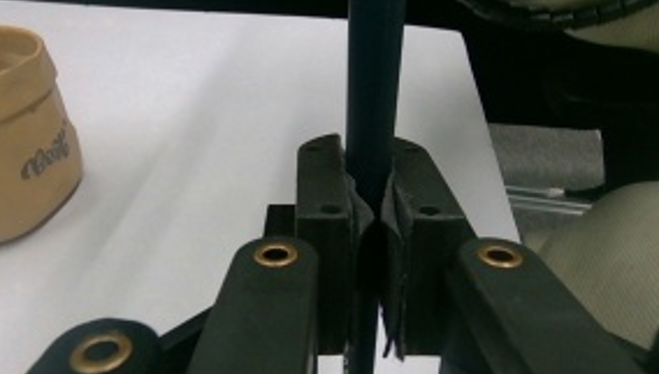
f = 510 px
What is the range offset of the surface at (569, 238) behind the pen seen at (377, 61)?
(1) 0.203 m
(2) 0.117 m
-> 1
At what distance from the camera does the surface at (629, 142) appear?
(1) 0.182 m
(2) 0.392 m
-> 2
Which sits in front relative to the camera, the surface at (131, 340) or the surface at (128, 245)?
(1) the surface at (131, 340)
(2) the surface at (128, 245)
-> 1
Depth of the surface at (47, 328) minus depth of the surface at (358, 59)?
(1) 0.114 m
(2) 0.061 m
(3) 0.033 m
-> 1
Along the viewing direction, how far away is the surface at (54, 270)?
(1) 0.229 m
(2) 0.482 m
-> 1
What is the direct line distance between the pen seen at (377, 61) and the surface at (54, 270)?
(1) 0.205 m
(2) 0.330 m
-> 1
